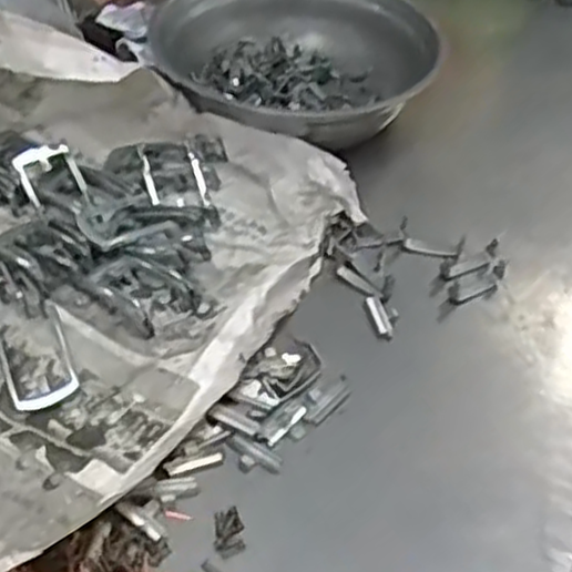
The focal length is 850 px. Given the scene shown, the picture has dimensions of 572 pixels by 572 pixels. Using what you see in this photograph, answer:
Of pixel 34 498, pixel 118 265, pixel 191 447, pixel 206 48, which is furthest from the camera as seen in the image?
pixel 206 48

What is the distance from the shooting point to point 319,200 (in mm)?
544

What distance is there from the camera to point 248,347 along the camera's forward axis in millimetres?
439

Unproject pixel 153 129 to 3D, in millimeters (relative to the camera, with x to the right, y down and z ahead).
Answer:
(-91, -107, 582)

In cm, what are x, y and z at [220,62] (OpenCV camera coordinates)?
(-4.9, -16.5, 63.4)

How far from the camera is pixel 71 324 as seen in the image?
460mm

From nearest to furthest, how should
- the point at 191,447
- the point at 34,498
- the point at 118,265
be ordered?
the point at 34,498
the point at 191,447
the point at 118,265

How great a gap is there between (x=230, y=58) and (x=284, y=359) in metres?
0.280

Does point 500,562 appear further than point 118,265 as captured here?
No

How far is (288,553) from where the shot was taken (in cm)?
37.8

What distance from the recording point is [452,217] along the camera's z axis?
55.7 centimetres

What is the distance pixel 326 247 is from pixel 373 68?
0.642 ft

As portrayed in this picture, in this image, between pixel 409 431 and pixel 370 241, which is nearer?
pixel 409 431

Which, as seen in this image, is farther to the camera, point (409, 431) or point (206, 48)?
point (206, 48)

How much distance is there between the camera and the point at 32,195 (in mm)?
523

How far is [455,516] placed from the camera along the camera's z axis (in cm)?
40.9

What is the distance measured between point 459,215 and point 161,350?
22.4cm

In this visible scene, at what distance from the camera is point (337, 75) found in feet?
2.167

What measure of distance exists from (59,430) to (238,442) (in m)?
0.088

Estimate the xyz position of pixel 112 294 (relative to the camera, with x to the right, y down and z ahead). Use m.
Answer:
(-0.098, 0.005, 0.475)

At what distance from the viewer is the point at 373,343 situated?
0.474 meters

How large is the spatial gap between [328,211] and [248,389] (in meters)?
0.148

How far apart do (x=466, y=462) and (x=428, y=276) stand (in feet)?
0.400
